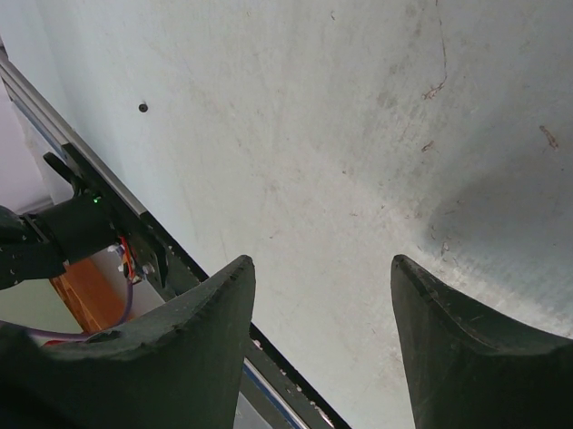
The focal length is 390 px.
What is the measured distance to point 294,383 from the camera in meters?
0.306

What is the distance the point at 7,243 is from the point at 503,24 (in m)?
0.411

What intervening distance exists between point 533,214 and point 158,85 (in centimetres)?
22.4

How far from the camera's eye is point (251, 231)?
24.8cm

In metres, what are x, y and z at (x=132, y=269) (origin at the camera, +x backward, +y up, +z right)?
(-0.452, -0.062, -0.171)

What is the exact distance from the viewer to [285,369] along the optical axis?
1.008 feet

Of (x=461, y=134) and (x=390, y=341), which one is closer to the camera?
(x=461, y=134)

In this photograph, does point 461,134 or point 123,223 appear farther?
point 123,223

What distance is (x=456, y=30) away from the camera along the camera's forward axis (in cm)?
10.5

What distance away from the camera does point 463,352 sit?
68 millimetres

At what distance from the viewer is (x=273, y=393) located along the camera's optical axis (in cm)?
34.7

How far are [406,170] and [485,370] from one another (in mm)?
91

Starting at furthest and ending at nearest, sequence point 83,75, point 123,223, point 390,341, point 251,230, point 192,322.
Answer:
point 123,223 → point 83,75 → point 251,230 → point 390,341 → point 192,322

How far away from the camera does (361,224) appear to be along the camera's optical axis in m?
0.170

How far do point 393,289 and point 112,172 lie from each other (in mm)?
358

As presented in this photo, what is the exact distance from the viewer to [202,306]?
0.315 feet

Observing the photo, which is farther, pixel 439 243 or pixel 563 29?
pixel 439 243

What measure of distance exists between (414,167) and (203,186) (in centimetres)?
16.6

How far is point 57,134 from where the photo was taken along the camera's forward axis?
0.501 meters

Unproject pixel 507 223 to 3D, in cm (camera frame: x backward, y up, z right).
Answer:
(-11.9, -0.3, 7.1)

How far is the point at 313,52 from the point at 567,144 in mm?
92

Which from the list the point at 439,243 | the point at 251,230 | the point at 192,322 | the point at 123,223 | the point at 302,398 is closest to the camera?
the point at 192,322

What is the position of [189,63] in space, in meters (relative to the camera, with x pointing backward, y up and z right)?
(-0.214, 0.081, -0.052)
